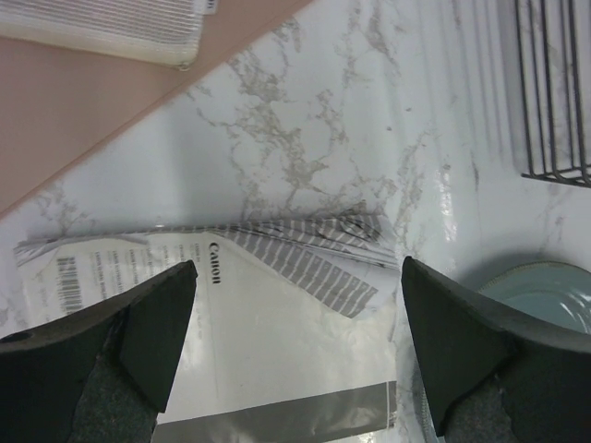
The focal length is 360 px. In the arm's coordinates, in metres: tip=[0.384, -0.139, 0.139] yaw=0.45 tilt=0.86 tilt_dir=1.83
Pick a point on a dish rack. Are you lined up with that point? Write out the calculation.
Dish rack: pixel (552, 28)
Spot straight below the gripper: (267, 243)
Offset right in the image ≈ 0.252 m
Offset up in the image ≈ 0.179 m
Image right, in the arm's axes = (cos(yaw), sin(yaw)) = (cos(0.45), sin(0.45)) = (0.900, 0.435)
Image up, in the arm's axes = (-sin(yaw), cos(yaw)) = (-0.435, 0.900)
Move = offset right × image right + offset up × image up = 0.252 × (0.900, 0.435) + 0.179 × (-0.435, 0.900) = (0.149, 0.271) m
Goal = tip + move = (0.384, -0.139) + (0.149, 0.271) = (0.533, 0.132) m
Length of the move = √(0.149² + 0.271²) = 0.309 m
Lined up (within 0.02 m)? 0.309 ≥ 0.02, so no
